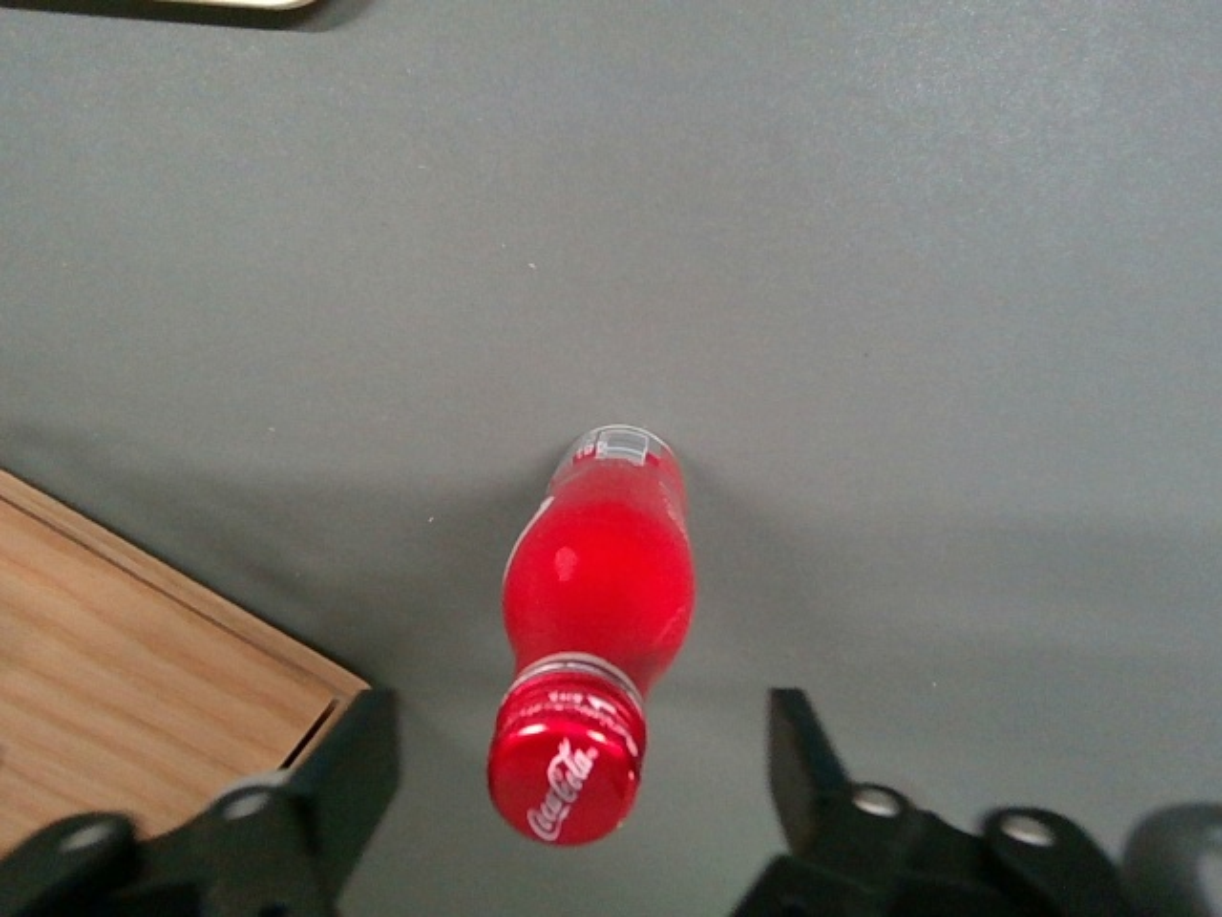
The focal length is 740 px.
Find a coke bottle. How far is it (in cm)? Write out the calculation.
Position in the image: (600, 581)
Endpoints: (507, 628), (680, 642)
Size in pixels = sqrt((680 - 507)^2 + (642 - 628)^2) = 174 px
Physical size: about 4.2 cm
Depth = focal length * physical size / size in pixels = 740 * 4.2 / 174 = 17.9 cm
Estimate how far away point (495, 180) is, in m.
0.273
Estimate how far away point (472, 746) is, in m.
0.333
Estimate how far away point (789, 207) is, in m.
0.272
